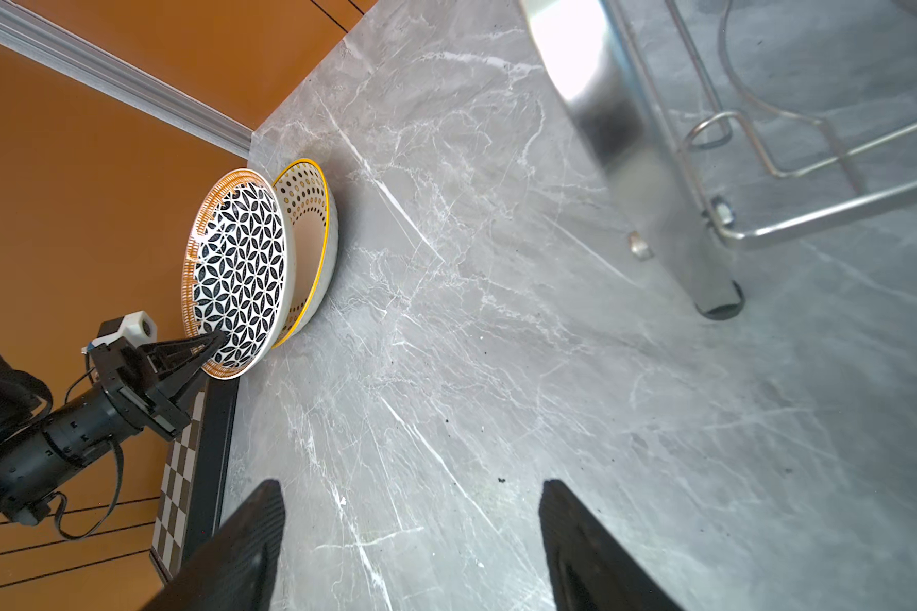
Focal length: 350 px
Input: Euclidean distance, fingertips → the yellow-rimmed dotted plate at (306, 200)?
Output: It's 38.9 centimeters.
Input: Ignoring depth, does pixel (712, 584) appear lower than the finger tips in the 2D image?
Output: Yes.
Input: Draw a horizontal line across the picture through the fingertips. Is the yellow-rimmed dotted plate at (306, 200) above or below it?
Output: The yellow-rimmed dotted plate at (306, 200) appears above the fingertips in the picture.
